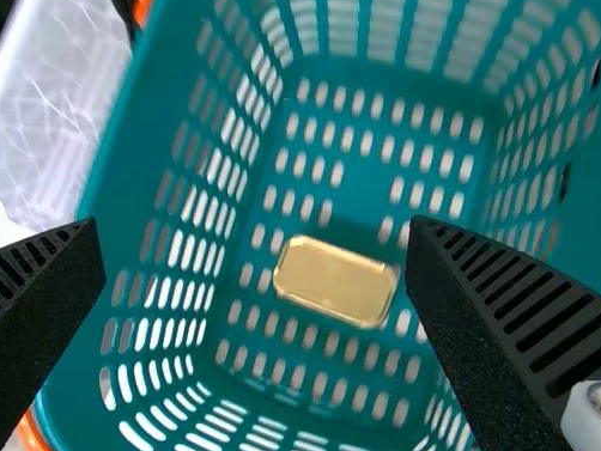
**Question:** So how far is the surface at (268,421) from the can at (334,284)?
**Answer:** The direct distance between the surface at (268,421) and the can at (334,284) works out to 4.9 inches.

**Question:** I'm trying to figure out if the can at (334,284) or the surface at (357,195) is closer to the camera. Which?
**Answer:** Comparing how far the can at (334,284) and the surface at (357,195) are from the camera, the nearer is the can at (334,284).

**Question:** Report the depth value at the surface at (505,80).
**Answer:** In camera coordinates, the surface at (505,80) has a depth of 14.8 inches.

**Question:** Say whether the surface at (307,13) is located less than 20 inches from the camera that shot this. Yes or no?
**Answer:** yes

